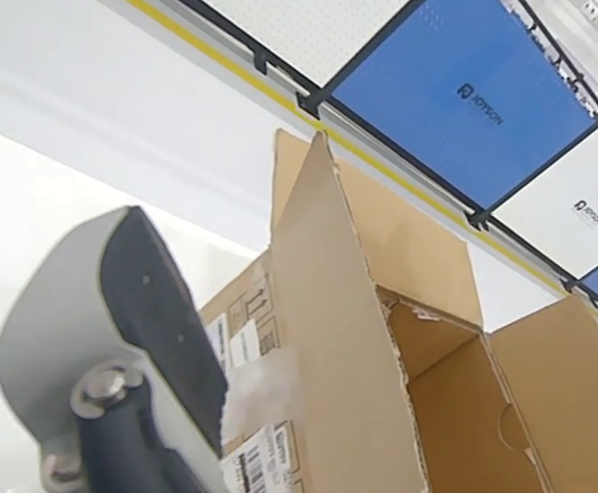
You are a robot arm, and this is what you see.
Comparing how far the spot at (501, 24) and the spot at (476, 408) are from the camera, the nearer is the spot at (476, 408).
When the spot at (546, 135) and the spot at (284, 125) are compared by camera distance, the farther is the spot at (546, 135).
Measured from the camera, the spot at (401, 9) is 2.5 metres away.
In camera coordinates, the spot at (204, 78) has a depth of 2.3 metres.
